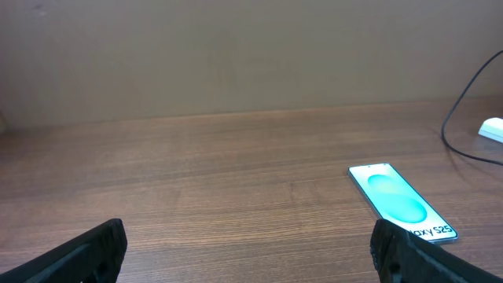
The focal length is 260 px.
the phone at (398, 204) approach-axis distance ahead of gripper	7 in.
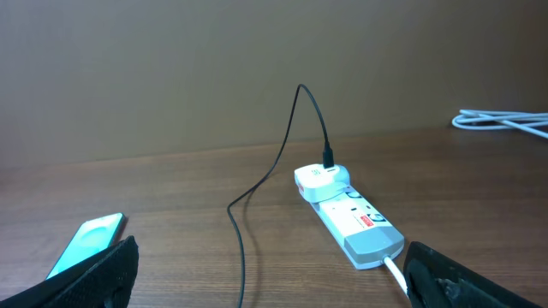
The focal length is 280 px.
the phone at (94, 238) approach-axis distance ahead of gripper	10 in.
